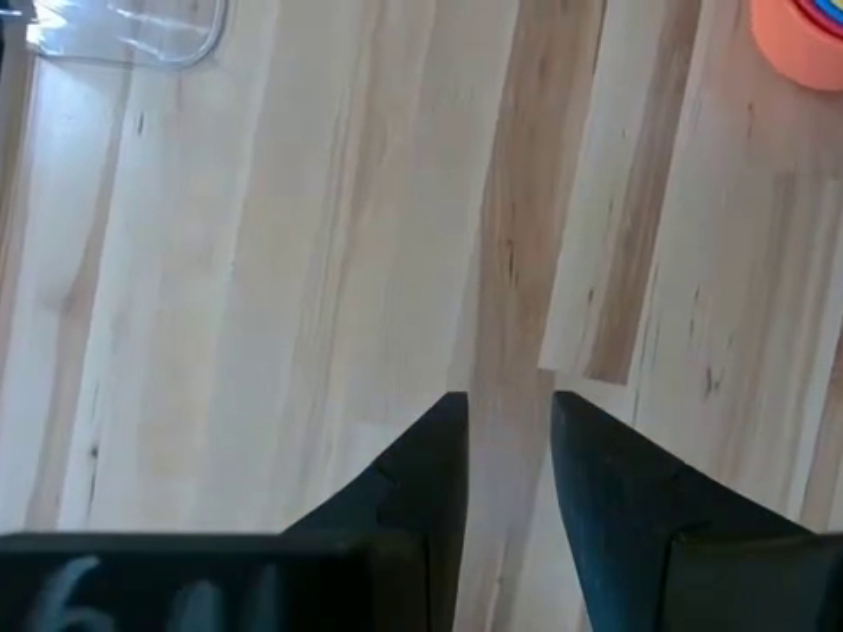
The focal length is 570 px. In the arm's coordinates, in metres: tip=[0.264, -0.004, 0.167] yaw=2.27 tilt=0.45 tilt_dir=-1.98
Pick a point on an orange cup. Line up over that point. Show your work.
Orange cup: at (824, 62)
Going straight down, the gripper lands at: (563, 376)
Gap right in the picture ≈ 0.109 m
Gap up in the picture ≈ 0.130 m
Picture right, in the arm's axes = (cos(yaw), sin(yaw)) = (cos(2.27), sin(2.27)) = (-0.644, 0.765)
Picture up, in the arm's axes = (-sin(yaw), cos(yaw)) = (-0.765, -0.644)
Move = gap right × picture right + gap up × picture up = 0.109 × (-0.644, 0.765) + 0.130 × (-0.765, -0.644) = (-0.170, 0.000) m
New position = tip + move = (0.264, -0.004) + (-0.170, 0.000) = (0.094, -0.004) m
Length of the move = √((-0.170)² + 0.000²) = 0.170 m
Lined up before the move (within 0.02 m)? 0.170 ≥ 0.02, so no
